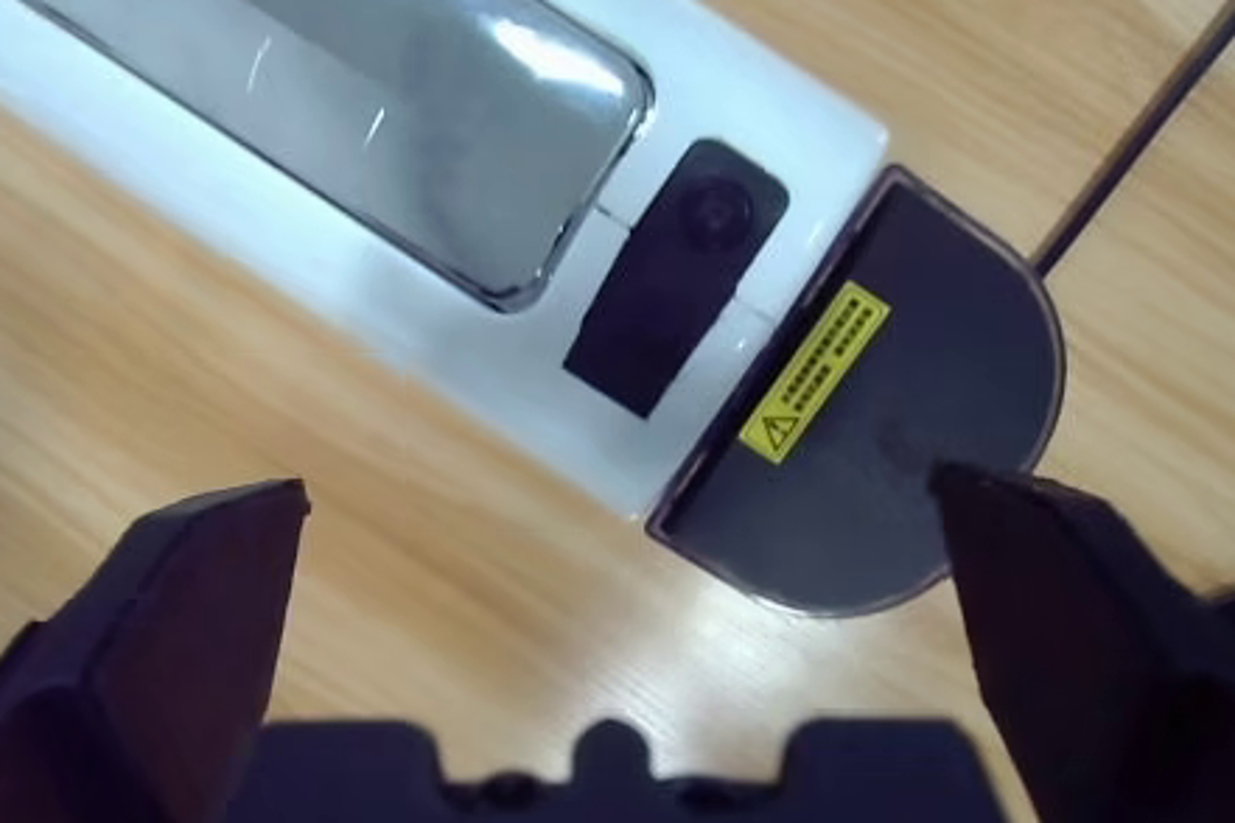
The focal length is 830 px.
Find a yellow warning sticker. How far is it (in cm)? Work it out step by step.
Location: (855, 317)
Edges: (760, 451), (871, 294)
Size in the image = √((871 − 760)² + (451 − 294)²) = 192 px
Actual size ≈ 4.5 cm
Depth = focal length × actual size / size in the image = 830 × 4.5 / 192 = 19.5 cm
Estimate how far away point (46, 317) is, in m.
0.392
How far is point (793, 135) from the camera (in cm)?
15.4
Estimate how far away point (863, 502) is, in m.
0.206
